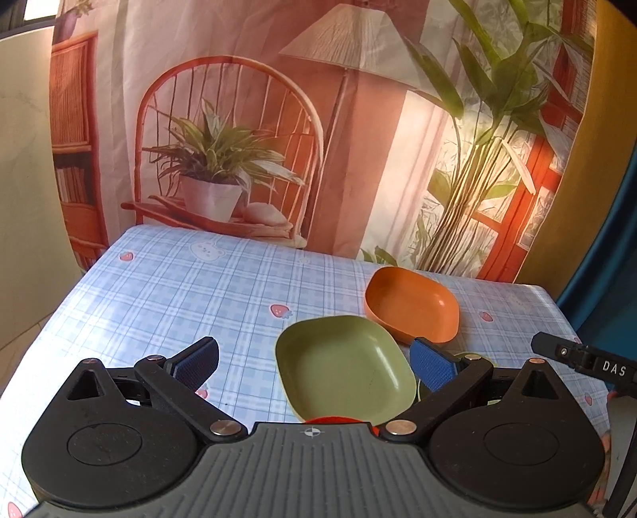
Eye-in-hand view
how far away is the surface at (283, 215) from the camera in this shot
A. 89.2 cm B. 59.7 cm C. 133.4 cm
B.
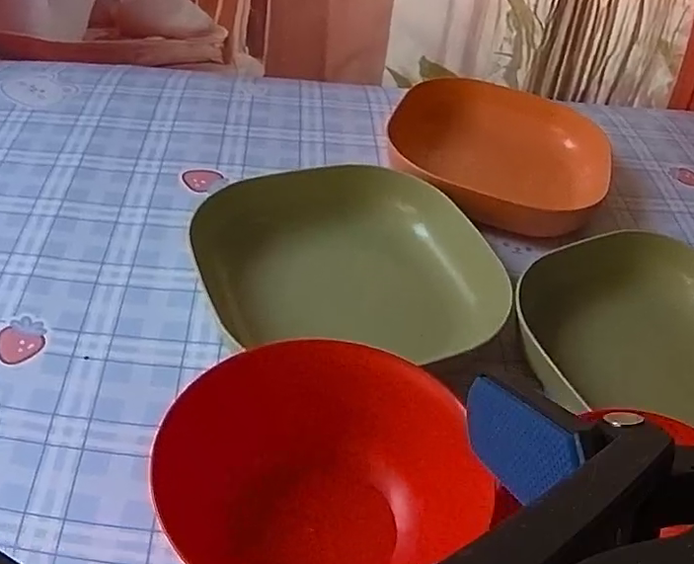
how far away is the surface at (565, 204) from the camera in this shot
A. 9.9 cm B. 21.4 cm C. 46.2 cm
C.
